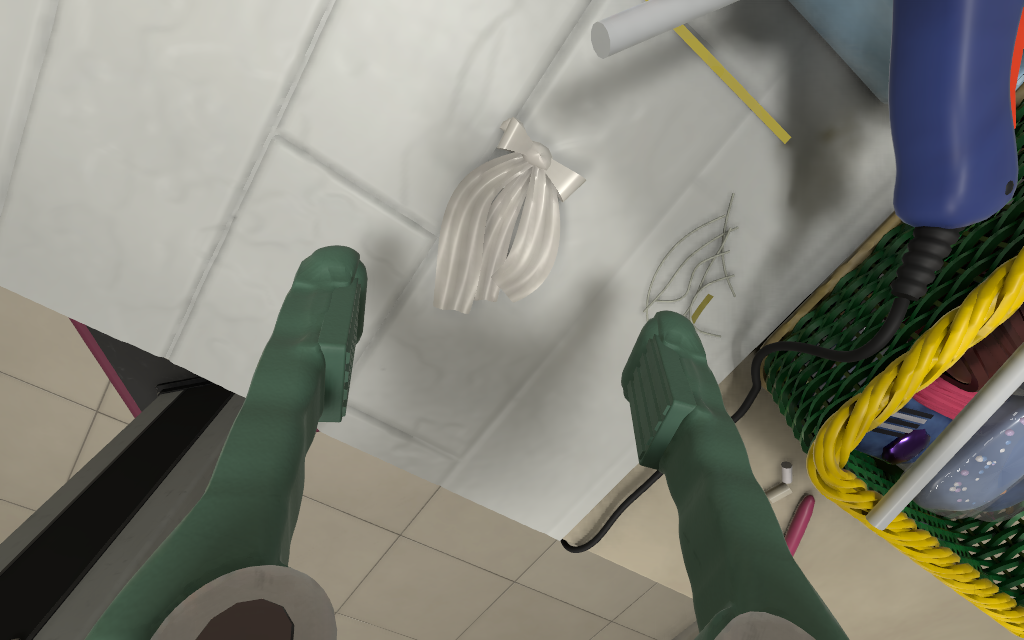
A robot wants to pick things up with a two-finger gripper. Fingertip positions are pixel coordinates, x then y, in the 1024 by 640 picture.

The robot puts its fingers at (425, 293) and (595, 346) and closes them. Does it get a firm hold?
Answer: No

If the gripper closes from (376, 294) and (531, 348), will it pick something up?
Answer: No

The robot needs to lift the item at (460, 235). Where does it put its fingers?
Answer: [[418, 205], [579, 247]]

